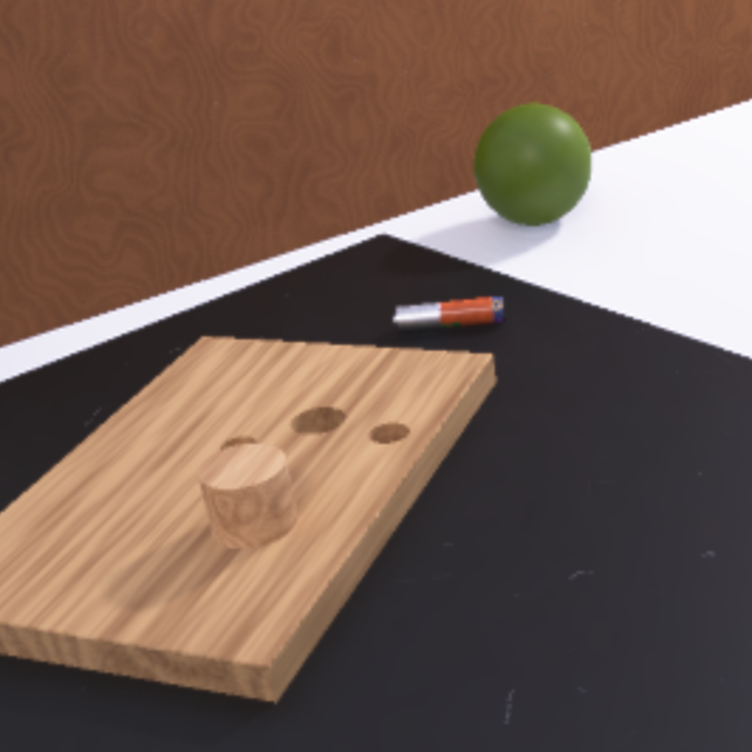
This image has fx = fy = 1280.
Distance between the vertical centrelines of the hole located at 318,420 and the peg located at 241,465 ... 6.5 cm
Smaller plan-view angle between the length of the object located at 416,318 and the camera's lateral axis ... 3 degrees
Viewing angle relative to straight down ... 64 degrees
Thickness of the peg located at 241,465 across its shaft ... 2.6 cm
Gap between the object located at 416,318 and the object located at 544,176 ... 8.5 cm
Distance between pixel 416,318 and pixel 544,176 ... 11.2 cm
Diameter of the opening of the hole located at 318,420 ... 2.0 cm
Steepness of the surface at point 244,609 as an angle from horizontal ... 0 degrees
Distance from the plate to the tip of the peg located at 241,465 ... 2.1 cm
